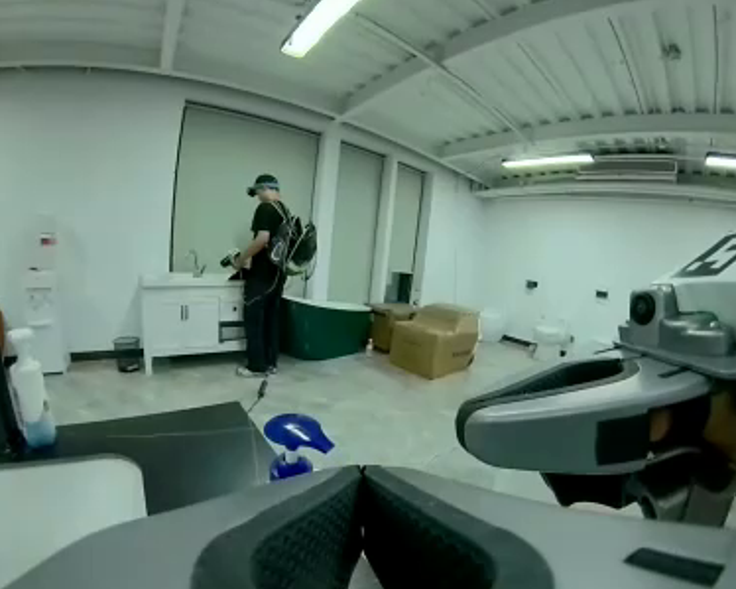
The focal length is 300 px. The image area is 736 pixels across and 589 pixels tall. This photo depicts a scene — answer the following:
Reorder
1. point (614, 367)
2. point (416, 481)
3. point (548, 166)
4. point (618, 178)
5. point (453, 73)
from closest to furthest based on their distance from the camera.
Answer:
point (416, 481) < point (614, 367) < point (453, 73) < point (618, 178) < point (548, 166)

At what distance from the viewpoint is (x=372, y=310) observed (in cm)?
351.6

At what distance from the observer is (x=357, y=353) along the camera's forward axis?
3365 millimetres

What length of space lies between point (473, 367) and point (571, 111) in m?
3.064

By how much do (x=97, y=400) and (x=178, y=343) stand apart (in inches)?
31.54

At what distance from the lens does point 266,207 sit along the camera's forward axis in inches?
88.66

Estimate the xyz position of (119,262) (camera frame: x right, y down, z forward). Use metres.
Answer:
(-2.225, -0.331, 2.216)

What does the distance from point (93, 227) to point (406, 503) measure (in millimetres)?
3165

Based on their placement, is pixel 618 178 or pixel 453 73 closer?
pixel 453 73

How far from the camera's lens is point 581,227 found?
3992 mm

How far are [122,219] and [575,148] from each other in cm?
518.4

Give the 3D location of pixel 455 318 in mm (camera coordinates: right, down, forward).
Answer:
(913, 238, 3042)

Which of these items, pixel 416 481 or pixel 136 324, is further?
pixel 136 324

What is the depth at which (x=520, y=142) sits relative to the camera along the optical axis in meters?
3.294

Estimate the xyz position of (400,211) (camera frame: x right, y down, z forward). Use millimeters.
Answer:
(480, -1228, 4373)

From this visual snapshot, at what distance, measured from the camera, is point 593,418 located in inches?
3.54

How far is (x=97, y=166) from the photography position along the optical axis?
1980 mm

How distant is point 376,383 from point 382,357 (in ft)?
2.313

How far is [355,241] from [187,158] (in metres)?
2.212

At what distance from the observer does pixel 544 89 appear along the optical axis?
2424mm

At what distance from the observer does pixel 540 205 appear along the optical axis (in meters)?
4.475

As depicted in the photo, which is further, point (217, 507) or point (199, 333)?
point (199, 333)

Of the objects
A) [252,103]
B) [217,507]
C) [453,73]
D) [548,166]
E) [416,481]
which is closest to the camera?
[217,507]
